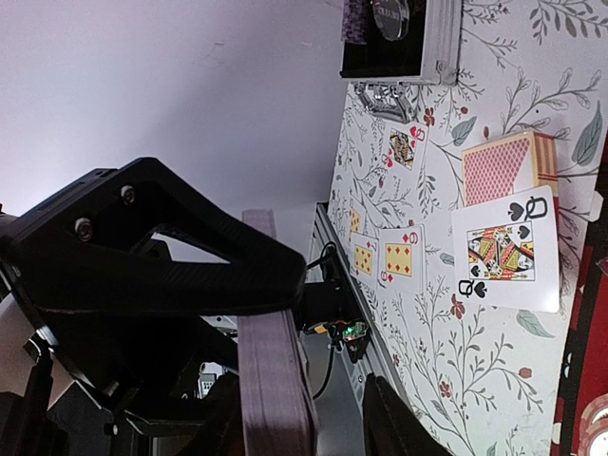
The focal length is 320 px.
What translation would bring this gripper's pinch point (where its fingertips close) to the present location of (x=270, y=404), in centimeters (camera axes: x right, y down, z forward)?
(-0.8, -1.9, -3.9)

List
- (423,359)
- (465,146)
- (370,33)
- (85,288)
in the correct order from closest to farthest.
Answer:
(85,288), (465,146), (423,359), (370,33)

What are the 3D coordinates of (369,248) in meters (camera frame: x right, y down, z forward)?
(0.080, 0.028, 0.403)

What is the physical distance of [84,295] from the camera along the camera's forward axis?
0.07 meters

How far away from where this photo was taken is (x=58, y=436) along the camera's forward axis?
70 mm

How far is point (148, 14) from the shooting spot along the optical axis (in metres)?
0.39

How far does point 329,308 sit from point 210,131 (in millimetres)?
353

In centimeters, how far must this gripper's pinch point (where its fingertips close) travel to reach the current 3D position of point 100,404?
10.7

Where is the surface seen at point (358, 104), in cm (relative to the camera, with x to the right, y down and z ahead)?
(7.3, -16.9, 42.2)

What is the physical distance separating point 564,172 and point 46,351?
0.846 ft

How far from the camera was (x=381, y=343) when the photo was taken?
365 mm

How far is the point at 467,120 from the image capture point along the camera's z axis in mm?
213

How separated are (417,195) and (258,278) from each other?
247 mm

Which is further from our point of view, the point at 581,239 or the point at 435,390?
the point at 435,390

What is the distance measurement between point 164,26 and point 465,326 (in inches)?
21.64

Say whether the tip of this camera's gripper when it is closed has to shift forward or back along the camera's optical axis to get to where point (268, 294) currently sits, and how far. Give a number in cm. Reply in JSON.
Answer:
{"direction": "back", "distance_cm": 1.8}

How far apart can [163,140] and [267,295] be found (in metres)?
0.53

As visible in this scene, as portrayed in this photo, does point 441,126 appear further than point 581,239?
Yes

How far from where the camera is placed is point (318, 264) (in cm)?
59.1

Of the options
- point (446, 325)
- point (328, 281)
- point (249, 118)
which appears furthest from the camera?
point (249, 118)

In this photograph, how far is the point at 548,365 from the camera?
5.45 inches

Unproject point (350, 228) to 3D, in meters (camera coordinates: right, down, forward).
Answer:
(0.064, 0.003, 0.469)

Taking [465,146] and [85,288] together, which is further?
[465,146]

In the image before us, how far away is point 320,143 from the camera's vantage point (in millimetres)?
583

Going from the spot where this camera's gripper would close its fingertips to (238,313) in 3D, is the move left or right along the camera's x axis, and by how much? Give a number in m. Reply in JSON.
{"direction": "left", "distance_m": 0.017}

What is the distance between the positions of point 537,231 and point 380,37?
10.84 inches

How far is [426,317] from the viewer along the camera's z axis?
27.6 centimetres
